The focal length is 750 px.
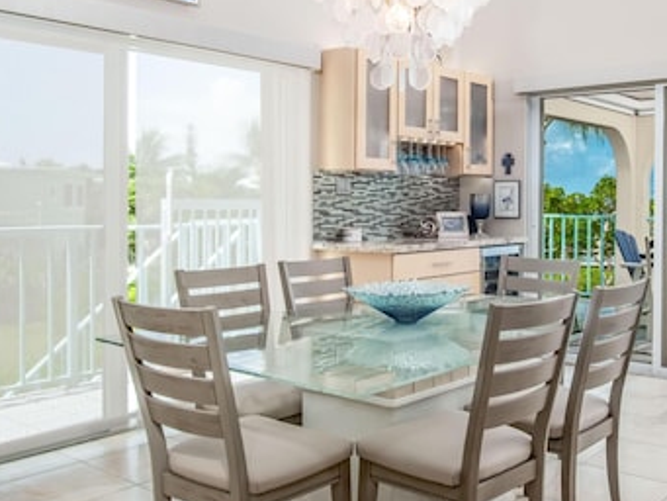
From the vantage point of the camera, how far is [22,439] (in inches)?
151

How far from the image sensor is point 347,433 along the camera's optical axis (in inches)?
102

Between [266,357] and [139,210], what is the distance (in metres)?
2.23

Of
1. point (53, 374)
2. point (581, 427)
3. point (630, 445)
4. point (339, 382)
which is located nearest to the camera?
point (339, 382)

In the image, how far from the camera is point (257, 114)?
4714 millimetres

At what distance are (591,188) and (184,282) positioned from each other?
3406mm

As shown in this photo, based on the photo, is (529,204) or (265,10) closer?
(265,10)

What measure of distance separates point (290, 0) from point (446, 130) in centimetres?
143

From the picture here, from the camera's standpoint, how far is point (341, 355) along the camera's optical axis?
2.46m

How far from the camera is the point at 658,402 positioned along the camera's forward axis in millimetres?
4279

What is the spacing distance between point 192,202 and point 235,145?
43cm

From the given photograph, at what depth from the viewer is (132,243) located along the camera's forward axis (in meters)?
4.38

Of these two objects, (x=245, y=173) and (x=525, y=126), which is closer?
(x=245, y=173)

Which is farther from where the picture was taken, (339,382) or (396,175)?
(396,175)

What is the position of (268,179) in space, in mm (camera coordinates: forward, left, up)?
(4678, 380, 440)

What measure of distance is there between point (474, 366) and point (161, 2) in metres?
2.79

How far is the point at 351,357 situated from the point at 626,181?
11.6ft

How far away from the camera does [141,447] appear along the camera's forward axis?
390 cm

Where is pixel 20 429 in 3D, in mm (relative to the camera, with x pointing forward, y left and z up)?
(3975, 1488, -857)

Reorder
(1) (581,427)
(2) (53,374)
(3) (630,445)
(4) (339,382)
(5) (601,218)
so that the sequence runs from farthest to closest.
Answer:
(5) (601,218) → (2) (53,374) → (3) (630,445) → (1) (581,427) → (4) (339,382)

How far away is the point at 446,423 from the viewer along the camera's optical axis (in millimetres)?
2417

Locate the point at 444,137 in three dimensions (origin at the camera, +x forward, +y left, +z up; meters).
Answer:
(5.29, -0.80, 0.81)

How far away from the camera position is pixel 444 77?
5288 mm
